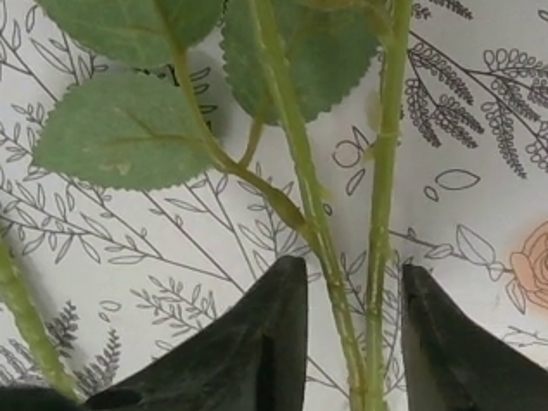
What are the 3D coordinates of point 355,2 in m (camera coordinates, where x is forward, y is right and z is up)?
(0.125, 0.015, 0.038)

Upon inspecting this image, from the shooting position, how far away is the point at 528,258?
14.6 cm

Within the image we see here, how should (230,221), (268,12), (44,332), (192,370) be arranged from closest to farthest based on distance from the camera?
(192,370), (268,12), (230,221), (44,332)

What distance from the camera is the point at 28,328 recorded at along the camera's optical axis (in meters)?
0.18

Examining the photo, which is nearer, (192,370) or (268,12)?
(192,370)

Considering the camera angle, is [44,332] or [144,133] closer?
[144,133]

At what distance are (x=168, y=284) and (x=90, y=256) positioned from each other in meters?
0.02

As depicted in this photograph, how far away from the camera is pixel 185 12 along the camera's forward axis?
0.13m

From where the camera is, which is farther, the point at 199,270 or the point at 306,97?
the point at 199,270

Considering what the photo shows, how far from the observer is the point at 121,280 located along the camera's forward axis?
0.555 feet

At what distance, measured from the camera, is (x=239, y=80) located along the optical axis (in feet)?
0.45

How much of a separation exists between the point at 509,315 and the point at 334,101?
0.217 ft

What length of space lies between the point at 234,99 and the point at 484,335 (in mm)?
71

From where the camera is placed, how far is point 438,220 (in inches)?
5.73

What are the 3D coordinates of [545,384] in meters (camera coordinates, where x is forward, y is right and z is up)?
(0.079, 0.033, -0.021)

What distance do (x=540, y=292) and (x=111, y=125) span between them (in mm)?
102

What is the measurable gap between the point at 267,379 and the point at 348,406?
94 mm

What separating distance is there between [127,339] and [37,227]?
37 mm

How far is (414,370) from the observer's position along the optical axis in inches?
4.31

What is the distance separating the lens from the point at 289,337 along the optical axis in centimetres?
12.1

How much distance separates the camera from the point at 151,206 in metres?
0.16

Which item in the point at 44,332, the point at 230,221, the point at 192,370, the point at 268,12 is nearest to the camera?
the point at 192,370

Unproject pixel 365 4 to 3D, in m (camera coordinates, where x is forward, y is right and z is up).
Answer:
(0.125, 0.017, 0.038)
